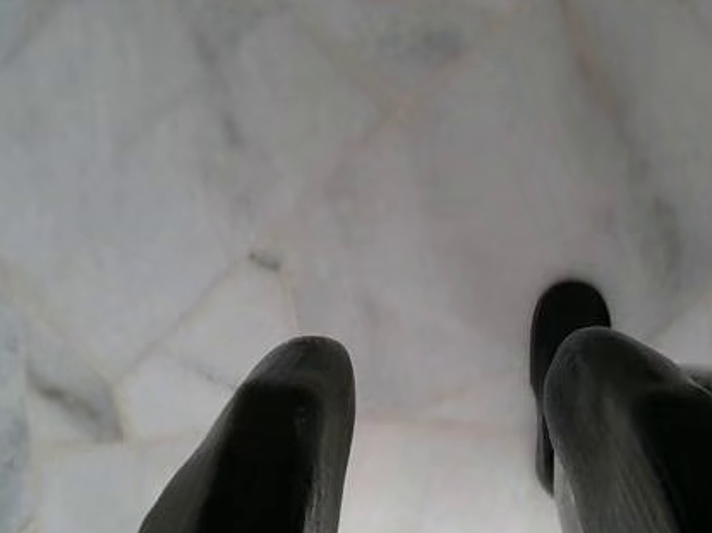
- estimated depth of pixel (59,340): 71.5 centimeters.
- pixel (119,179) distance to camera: 70.7 centimeters.
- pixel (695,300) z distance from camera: 60.5 centimeters.
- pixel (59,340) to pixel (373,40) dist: 42.8 centimeters.
